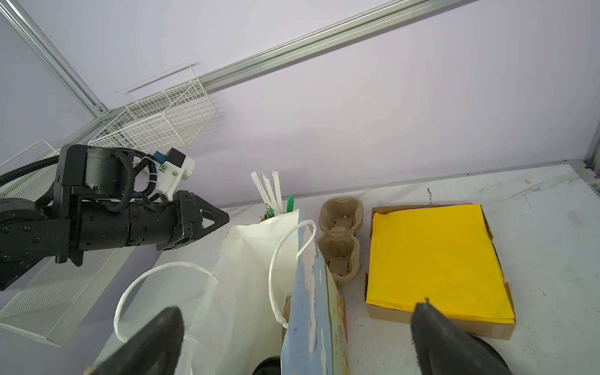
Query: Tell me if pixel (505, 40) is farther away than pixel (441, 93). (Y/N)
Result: N.
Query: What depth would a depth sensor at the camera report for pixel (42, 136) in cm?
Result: 59.1
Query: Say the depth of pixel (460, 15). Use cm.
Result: 42.2
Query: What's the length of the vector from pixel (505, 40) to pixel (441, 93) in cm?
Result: 12.0
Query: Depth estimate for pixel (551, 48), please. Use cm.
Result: 43.2
